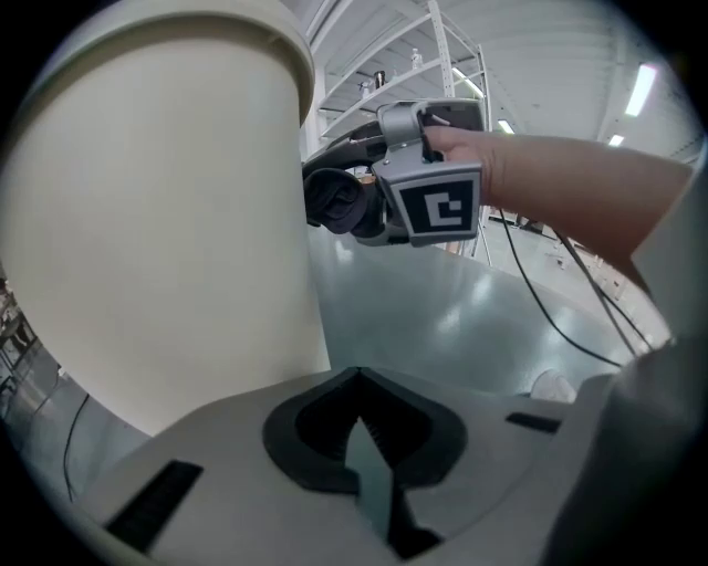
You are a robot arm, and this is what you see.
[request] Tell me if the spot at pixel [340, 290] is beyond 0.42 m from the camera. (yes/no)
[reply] Yes.
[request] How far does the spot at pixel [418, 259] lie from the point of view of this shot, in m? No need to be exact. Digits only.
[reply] 0.80
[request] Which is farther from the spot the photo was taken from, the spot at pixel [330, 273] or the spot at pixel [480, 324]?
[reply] spot at pixel [330, 273]
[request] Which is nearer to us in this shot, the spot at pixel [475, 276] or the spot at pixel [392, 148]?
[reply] spot at pixel [392, 148]
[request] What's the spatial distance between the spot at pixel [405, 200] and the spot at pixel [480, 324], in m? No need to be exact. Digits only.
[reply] 0.47
